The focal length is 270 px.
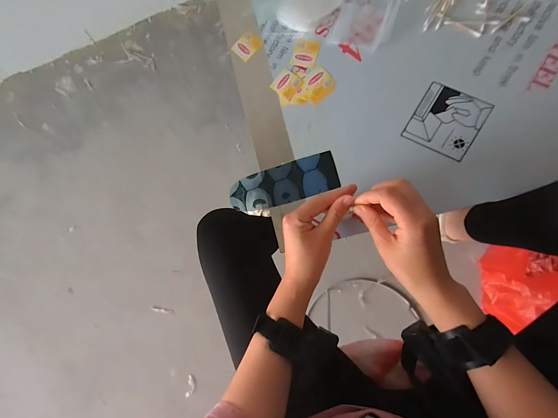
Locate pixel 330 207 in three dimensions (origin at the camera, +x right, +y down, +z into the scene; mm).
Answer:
(62, -2, 327)

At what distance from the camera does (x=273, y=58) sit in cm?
44.8

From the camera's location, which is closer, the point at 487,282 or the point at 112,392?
the point at 487,282

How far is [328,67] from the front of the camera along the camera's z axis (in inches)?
16.92

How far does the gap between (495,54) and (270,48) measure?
13.07 inches

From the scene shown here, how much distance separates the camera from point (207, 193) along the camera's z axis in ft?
3.29

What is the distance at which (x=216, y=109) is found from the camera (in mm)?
997

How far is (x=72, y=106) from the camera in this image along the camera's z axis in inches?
42.03

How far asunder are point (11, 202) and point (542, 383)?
60.03 inches

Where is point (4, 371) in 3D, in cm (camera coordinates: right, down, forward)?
(-102.7, 60.8, 101.7)

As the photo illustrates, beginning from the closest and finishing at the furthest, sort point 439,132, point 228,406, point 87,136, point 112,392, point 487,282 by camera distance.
point 228,406 → point 439,132 → point 487,282 → point 112,392 → point 87,136

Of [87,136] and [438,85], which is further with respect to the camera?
[87,136]

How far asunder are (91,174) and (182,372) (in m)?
0.79

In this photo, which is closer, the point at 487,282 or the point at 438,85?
the point at 438,85

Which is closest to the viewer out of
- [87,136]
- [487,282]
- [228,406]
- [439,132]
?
[228,406]

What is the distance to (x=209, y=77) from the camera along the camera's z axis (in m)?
1.01

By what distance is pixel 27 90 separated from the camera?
1.09m

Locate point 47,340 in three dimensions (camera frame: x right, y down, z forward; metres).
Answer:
(-0.866, 0.493, 1.016)

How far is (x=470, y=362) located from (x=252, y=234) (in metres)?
0.32

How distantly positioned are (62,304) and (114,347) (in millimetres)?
280

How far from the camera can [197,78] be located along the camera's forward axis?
39.76 inches

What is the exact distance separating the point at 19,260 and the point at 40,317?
0.784ft

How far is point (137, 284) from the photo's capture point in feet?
3.17
